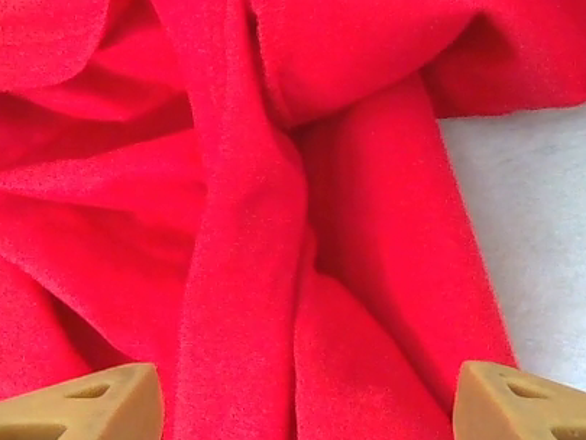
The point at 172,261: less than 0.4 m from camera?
Yep.
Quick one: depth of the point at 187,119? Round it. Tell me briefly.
Estimated at 0.17 m.
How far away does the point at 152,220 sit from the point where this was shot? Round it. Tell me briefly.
Roughly 0.18 m from the viewpoint.
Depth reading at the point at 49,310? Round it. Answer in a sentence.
I'd estimate 0.18 m.
